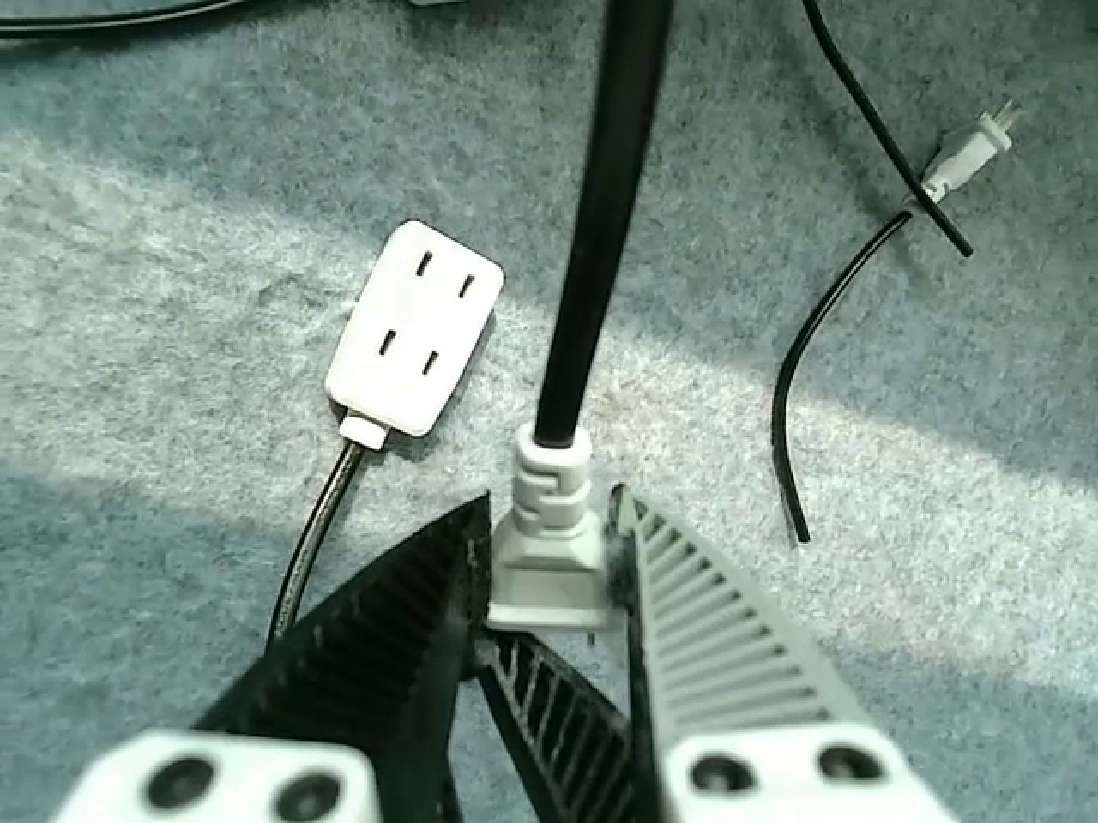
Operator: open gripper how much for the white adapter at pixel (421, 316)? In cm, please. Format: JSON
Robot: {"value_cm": 3.1}
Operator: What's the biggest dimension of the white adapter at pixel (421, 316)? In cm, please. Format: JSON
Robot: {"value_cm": 5.6}
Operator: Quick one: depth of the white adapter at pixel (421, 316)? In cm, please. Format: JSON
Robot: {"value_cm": 19.6}
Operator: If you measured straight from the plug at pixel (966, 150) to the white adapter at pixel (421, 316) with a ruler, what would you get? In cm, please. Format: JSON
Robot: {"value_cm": 18.7}
